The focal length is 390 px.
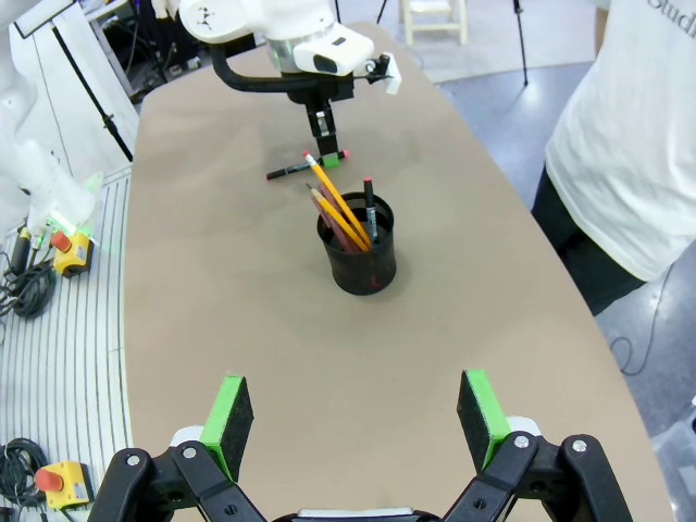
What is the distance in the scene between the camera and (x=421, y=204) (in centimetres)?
54.2

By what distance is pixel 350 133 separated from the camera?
635 millimetres

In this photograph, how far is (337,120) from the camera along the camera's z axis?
65.8 centimetres

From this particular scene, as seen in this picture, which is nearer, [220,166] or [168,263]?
[168,263]

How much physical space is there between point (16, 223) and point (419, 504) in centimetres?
147.7

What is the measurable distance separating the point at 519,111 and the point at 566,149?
170.8cm

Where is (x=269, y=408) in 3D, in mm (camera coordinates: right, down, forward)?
(-91, 158, 428)

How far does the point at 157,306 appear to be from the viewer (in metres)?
0.516

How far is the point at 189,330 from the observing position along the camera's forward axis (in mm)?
490

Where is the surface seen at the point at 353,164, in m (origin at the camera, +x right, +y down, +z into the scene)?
(0.009, -0.163, 0.598)

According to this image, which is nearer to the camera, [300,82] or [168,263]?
[300,82]

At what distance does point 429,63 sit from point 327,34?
7.287ft

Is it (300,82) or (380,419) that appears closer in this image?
(380,419)

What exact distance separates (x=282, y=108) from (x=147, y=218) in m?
0.319

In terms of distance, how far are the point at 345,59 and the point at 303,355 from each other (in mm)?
344

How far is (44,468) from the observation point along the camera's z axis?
45.3 centimetres

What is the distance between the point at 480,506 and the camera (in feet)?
0.258

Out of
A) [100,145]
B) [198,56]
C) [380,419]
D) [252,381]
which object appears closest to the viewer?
[380,419]

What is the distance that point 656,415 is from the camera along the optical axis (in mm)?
1047

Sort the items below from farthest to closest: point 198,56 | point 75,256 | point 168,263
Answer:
point 198,56, point 75,256, point 168,263

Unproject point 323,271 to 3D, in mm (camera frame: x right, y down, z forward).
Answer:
(-32, 2, 509)

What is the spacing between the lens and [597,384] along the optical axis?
383 mm

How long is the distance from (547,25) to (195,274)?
3.263m
